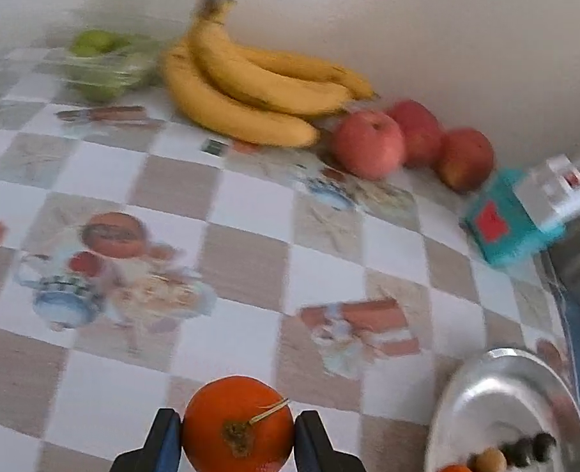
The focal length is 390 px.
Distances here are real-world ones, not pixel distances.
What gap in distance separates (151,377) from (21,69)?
417 mm

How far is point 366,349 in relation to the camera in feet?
0.921

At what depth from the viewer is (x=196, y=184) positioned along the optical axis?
32.2cm

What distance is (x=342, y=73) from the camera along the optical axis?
1.297 feet

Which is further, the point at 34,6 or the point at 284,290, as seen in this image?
the point at 34,6

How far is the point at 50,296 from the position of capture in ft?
0.746

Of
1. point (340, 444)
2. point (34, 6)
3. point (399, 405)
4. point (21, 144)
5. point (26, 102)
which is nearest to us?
point (340, 444)

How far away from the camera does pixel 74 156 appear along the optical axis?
0.998 feet

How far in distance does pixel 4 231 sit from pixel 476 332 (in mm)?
412

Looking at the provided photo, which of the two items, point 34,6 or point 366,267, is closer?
point 366,267

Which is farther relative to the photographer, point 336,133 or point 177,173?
point 336,133

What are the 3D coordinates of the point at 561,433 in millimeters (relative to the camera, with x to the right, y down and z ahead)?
(281, 172, 286)

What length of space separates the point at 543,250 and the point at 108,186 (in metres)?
0.538

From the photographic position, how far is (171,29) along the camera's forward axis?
422mm

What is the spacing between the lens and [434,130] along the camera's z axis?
1.393ft

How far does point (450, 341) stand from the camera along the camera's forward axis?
31.2 centimetres

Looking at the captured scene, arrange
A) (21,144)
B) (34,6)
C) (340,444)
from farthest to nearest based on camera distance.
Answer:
(34,6)
(21,144)
(340,444)

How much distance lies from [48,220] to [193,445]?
0.236 m

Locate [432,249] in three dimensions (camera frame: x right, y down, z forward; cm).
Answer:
(14.1, 0.9, 37.2)

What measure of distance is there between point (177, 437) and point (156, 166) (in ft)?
0.864

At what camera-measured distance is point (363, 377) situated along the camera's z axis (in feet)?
0.872

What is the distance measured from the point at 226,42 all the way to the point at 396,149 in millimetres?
194

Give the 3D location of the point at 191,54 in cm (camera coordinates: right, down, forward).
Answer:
(-9.0, -18.6, 35.6)
